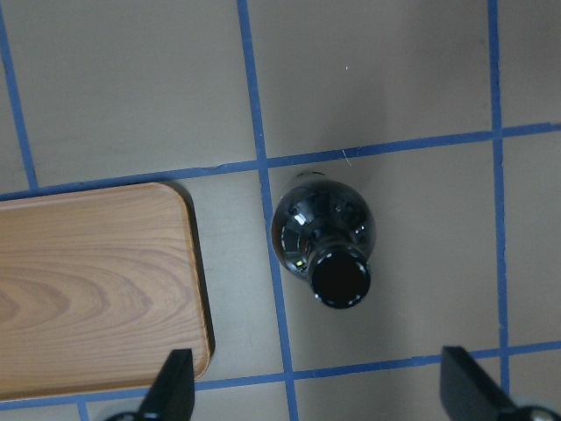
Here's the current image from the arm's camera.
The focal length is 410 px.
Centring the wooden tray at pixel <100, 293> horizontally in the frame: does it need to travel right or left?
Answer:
right
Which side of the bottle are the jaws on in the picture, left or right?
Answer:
left
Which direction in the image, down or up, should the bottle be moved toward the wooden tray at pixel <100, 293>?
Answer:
down
